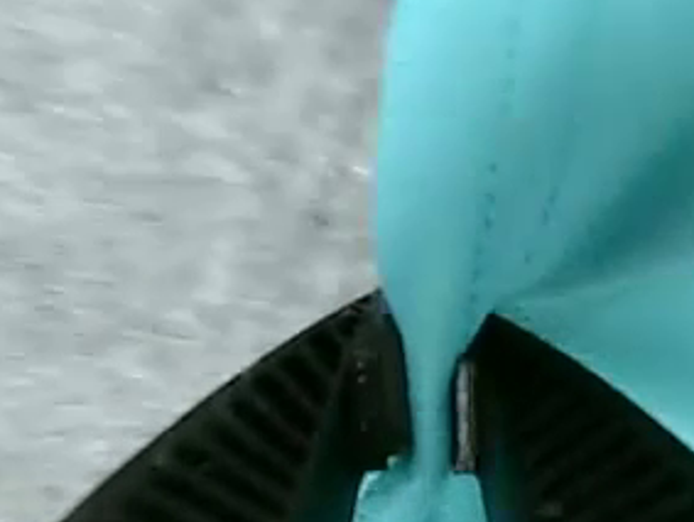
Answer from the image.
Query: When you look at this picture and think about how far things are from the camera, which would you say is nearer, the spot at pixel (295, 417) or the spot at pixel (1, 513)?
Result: The spot at pixel (295, 417).
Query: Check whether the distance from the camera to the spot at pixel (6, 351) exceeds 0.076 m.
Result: Yep.
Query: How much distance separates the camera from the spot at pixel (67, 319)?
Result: 0.183 m.
